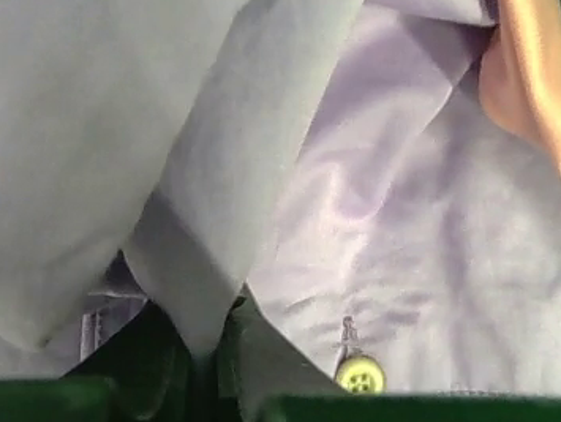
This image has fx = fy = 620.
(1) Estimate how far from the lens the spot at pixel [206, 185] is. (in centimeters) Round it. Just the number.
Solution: 10
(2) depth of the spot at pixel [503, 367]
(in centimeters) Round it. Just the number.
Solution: 17
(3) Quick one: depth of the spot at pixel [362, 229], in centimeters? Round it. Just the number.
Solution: 16
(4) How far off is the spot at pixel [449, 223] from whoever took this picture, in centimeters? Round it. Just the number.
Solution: 16
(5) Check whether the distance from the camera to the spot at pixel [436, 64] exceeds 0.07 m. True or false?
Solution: True
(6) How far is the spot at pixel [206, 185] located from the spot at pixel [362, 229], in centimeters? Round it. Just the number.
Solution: 7
